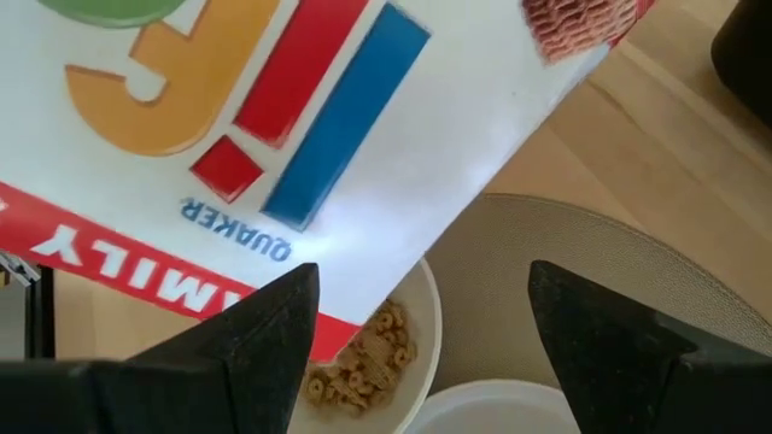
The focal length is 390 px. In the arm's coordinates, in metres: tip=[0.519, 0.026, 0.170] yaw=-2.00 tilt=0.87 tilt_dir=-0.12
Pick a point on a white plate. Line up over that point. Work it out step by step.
White plate: pixel (495, 405)
Going straight down, the gripper lands at: (486, 355)
Gap right in the image ≈ 0.003 m
Gap up in the image ≈ -0.029 m
Image right, in the arm's axes = (cos(yaw), sin(yaw)) = (cos(-2.00), sin(-2.00)) = (-0.416, -0.909)
Image up, in the arm's axes = (-sin(yaw), cos(yaw)) = (0.909, -0.416)
Move = gap right × image right + gap up × image up = 0.003 × (-0.416, -0.909) + (-0.029) × (0.909, -0.416) = (-0.028, 0.009) m
Target = tip + move = (0.519, 0.026) + (-0.028, 0.009) = (0.491, 0.035) m
Distance to move = √((-0.028)² + 0.009²) = 0.029 m
Already lined up (within 0.02 m)? 0.029 ≥ 0.02, so no
